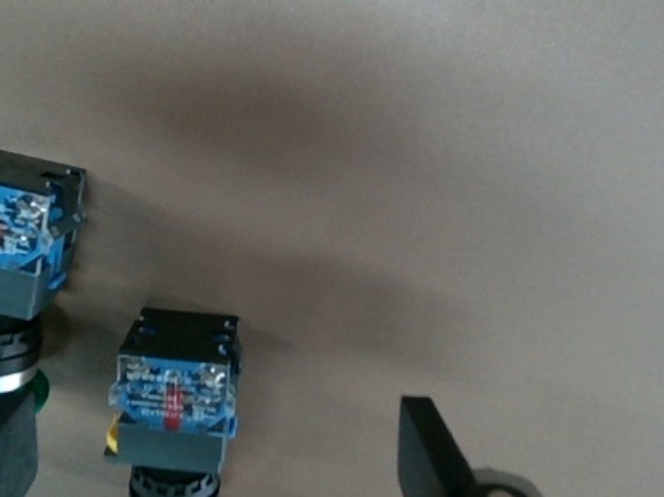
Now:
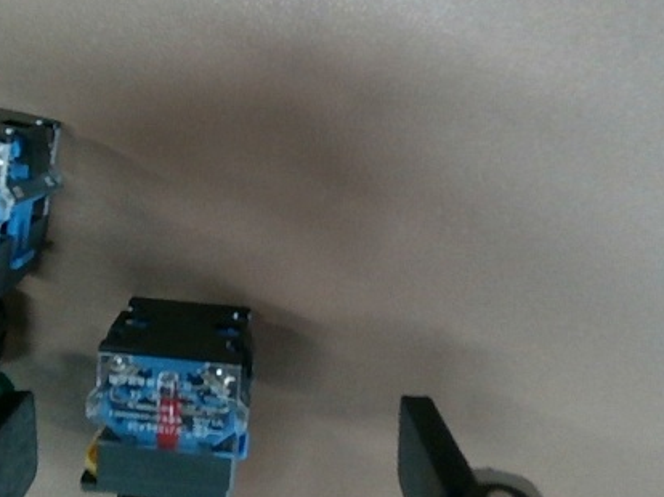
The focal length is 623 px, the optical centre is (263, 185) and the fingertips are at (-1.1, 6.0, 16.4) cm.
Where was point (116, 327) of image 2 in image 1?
[131, 334]
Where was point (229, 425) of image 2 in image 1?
[221, 411]
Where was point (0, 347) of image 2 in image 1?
[39, 349]
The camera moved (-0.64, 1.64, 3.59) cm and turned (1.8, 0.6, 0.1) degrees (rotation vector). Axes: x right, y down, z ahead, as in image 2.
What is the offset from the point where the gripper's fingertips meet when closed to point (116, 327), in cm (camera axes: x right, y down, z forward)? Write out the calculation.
Match in image 1: (131, 334)
Lens distortion: small
With the camera's turn undone = (131, 334) rotated by (-1.8, -0.6, -0.1) degrees = (123, 355)
Disparity in y = 355 - 327 = 28 px
Pixels from centre = 355 - 185 = 170 px
Depth = (focal length * move down - pixels from centre * move ahead) / disparity = (623 * 1.64 - 170 * 3.59) / 28 = (1021.72 - 610.3) / 28 = 411.42 / 28 = 14.7 cm
Right of the camera = (x - centre x) * depth / focal length = (116 - 263) * 14.7 / 623 = -3.5 cm
Down from the camera = (y - centre y) * depth / focal length = (327 - 185) * 14.7 / 623 = 3.4 cm
From the fingertips = (right, down, depth) - fingertips = (-3.5, 3.4, 14.7) - (-1.1, 6.0, 16.4) = (-2.4, -2.6, -1.7) cm
If I closed now, would that point be between the fingertips? no
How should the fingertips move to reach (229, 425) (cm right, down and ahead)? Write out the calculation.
Match in image 1: (221, 411)
Lens distortion: small
With the camera's turn undone = (221, 411) rotated by (-1.8, -0.6, -0.1) degrees = (214, 434)
Disparity in x = 214 - 229 = -15 px
Pixels from centre = 214 - 263 = -49 px
Depth = (focal length * move right - pixels from centre * move ahead) / disparity = (623 * (-0.64) - (-49) * 3.59) / (-15) = (-398.72 - (-175.91)) / (-15) = -222.81 / (-15) = 14.9 cm
Right of the camera = (x - centre x) * depth / focal length = (229 - 263) * 14.9 / 623 = -0.8 cm
Down from the camera = (y - centre y) * depth / focal length = (425 - 185) * 14.9 / 623 = 5.7 cm
From the fingertips = (right, down, depth) - fingertips = (-0.8, 5.7, 14.9) - (-1.1, 6.0, 16.4) = (0.3, -0.3, -1.5) cm
If I closed now, would that point be between the fingertips? yes
